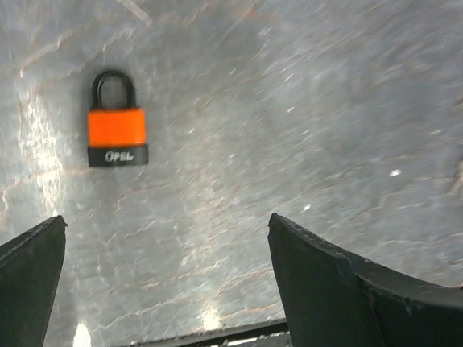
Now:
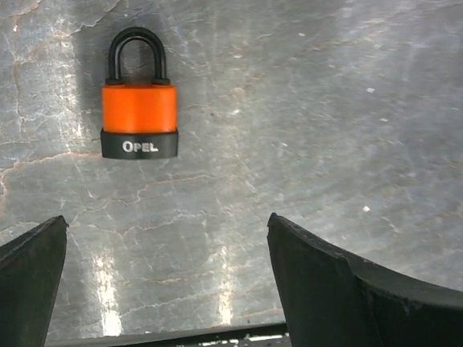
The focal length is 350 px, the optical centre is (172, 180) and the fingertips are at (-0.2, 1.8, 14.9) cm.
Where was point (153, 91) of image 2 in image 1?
[126, 114]
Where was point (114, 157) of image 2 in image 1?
[98, 166]
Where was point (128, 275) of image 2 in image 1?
[113, 282]
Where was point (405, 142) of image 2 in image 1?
[324, 150]
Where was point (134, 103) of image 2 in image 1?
[112, 123]
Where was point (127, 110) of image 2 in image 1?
[107, 128]
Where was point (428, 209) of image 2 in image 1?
[356, 205]
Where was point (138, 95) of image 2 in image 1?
[115, 117]
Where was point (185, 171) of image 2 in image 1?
[156, 181]
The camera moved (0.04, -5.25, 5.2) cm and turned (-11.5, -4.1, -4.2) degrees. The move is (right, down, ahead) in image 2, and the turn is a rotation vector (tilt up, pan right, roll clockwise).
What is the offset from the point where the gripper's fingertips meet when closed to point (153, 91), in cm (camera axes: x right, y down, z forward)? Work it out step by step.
Match in image 1: (126, 114)
Lens distortion: small
Corrected for the turn = (126, 114) rotated by (11.5, 4.1, 4.2) degrees = (157, 36)
Disparity in y = 36 - 91 = -55 px
Pixels from centre = 36 - 180 = -144 px
Depth = (focal length * move down - pixels from centre * move ahead) / disparity = (350 * (-5.25) - (-144) * 5.2) / (-55) = (-1837.5 - (-748.8)) / (-55) = -1088.7 / (-55) = 19.8 cm
Right of the camera = (x - centre x) * depth / focal length = (153 - 172) * 19.8 / 350 = -1.1 cm
Down from the camera = (y - centre y) * depth / focal length = (91 - 180) * 19.8 / 350 = -5.0 cm
From the fingertips = (right, down, depth) - fingertips = (-1.1, -5.0, 19.8) - (-0.2, 1.8, 14.9) = (-0.9, -6.8, 4.9) cm
Would closing now pinch that exact spot? no
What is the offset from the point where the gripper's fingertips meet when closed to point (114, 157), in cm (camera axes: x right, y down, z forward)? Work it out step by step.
Match in image 1: (98, 166)
Lens distortion: small
Corrected for the turn = (98, 166) rotated by (11.5, 4.1, 4.2) degrees = (126, 90)
Disparity in y = 90 - 157 = -67 px
Pixels from centre = 90 - 180 = -90 px
Depth = (focal length * move down - pixels from centre * move ahead) / disparity = (350 * (-5.25) - (-90) * 5.2) / (-67) = (-1837.5 - (-468)) / (-67) = -1369.5 / (-67) = 20.4 cm
Right of the camera = (x - centre x) * depth / focal length = (114 - 172) * 20.4 / 350 = -3.4 cm
Down from the camera = (y - centre y) * depth / focal length = (157 - 180) * 20.4 / 350 = -1.3 cm
From the fingertips = (right, down, depth) - fingertips = (-3.4, -1.3, 20.4) - (-0.2, 1.8, 14.9) = (-3.2, -3.1, 5.5) cm
Would closing now pinch that exact spot? no
